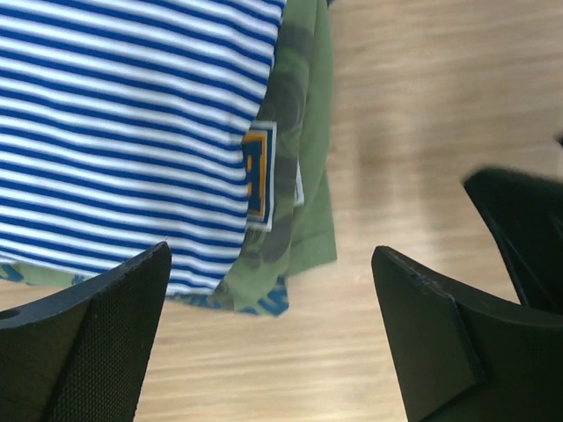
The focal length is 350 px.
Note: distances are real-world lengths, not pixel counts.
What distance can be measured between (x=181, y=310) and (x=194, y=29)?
19.5cm

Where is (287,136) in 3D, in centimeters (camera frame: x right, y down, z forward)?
(0.3, -4.4, 19.8)

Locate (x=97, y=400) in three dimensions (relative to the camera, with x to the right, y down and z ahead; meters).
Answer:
(-0.048, 0.048, 0.088)

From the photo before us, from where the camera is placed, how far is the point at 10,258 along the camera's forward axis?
209 millimetres

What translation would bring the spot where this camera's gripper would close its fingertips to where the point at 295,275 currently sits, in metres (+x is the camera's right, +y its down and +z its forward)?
(0.013, 0.028, 0.105)

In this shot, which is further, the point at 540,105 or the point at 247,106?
the point at 540,105

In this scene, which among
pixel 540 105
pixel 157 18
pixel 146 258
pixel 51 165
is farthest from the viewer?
pixel 540 105

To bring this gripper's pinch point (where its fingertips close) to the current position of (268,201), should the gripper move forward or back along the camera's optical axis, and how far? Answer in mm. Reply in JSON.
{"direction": "forward", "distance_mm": 58}

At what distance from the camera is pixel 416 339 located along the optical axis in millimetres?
106

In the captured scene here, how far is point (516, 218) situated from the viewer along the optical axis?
131 millimetres

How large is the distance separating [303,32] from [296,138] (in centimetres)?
5.6

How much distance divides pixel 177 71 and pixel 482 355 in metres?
0.165

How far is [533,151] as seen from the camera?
228mm

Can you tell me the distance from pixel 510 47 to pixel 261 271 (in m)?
0.211

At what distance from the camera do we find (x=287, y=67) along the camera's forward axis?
18.8 cm

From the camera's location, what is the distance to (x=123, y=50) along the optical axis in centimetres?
16.3

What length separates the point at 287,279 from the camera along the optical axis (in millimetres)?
256

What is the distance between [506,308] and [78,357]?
101 millimetres

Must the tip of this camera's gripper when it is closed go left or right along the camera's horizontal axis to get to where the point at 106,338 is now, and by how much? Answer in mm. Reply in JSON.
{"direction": "left", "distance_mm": 44}

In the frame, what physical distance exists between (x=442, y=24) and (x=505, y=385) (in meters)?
0.219

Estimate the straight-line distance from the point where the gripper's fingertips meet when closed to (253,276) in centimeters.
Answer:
7.4

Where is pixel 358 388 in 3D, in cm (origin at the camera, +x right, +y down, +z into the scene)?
(6.1, 14.0, 27.3)

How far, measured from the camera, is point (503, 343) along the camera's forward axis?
0.066 metres

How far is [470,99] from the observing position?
223mm

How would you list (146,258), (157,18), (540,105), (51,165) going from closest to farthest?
(146,258)
(157,18)
(51,165)
(540,105)

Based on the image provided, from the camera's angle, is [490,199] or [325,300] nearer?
[490,199]

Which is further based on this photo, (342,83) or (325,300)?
(325,300)
